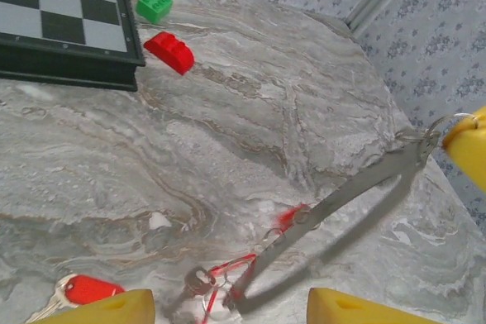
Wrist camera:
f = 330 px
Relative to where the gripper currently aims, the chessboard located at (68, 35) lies 16.3 cm left and 6.8 cm up.
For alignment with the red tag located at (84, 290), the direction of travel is left.
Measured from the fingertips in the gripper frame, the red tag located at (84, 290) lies 11.4 cm left, 11.3 cm down and 12.4 cm forward.
